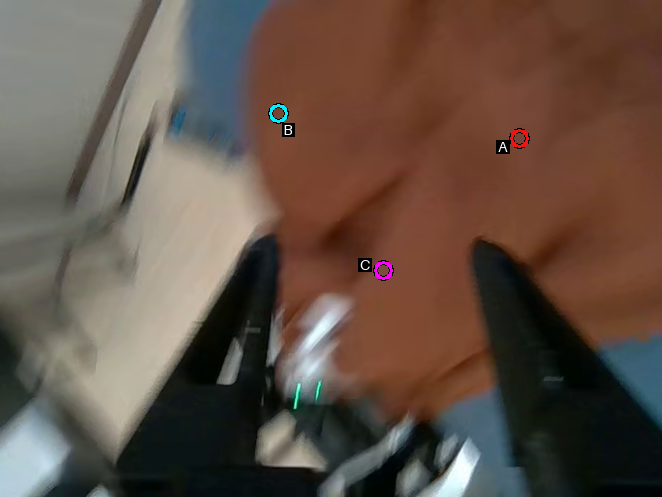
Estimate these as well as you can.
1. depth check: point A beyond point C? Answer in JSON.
{"estimate": false}
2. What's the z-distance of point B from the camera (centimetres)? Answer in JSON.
{"estimate_cm": 26.4}
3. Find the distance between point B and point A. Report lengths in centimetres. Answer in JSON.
{"estimate_cm": 13.8}
